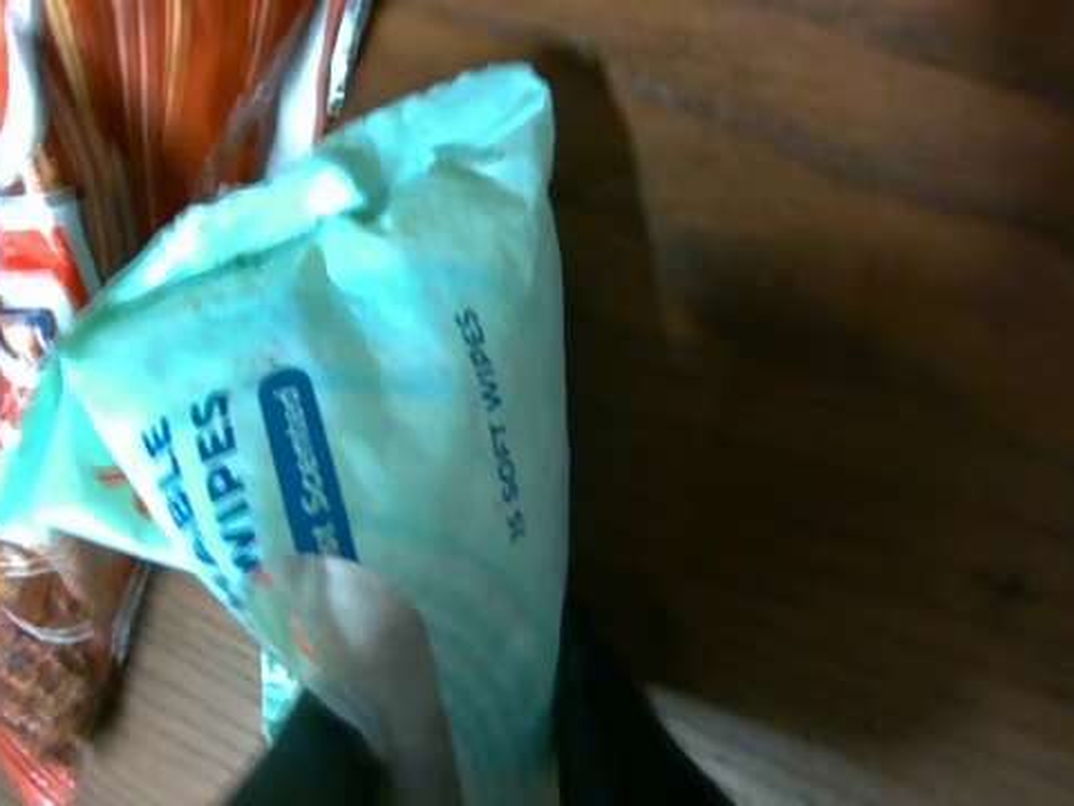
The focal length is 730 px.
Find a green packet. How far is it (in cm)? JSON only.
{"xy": [305, 377], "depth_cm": 6.3}
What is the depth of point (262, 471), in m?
0.062
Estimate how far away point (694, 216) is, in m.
0.086
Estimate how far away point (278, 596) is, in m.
0.062
